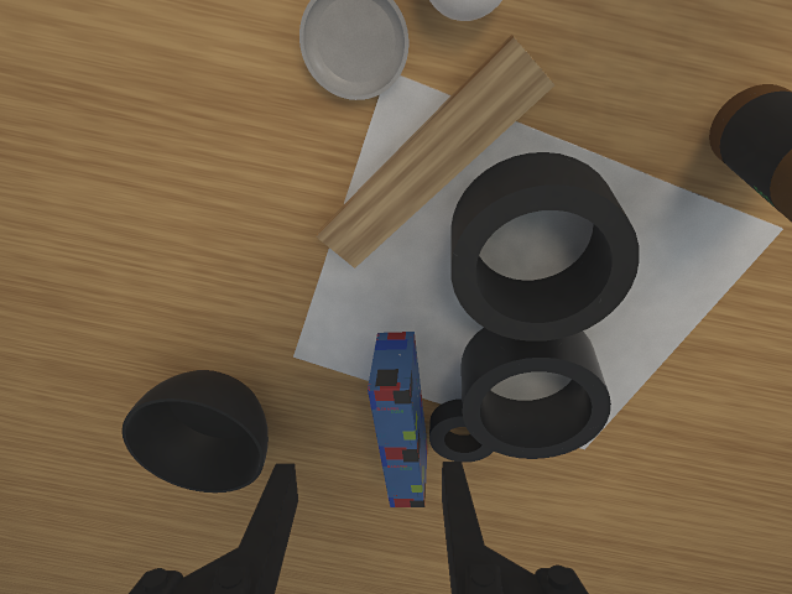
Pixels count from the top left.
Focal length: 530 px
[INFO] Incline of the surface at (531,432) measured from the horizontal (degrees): 90
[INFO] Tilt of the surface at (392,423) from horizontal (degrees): 0
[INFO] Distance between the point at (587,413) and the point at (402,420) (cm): 13.0
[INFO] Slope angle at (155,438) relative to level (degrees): 74
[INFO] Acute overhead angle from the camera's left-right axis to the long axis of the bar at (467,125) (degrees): 47
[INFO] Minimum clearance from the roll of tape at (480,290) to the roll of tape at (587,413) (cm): 1.4
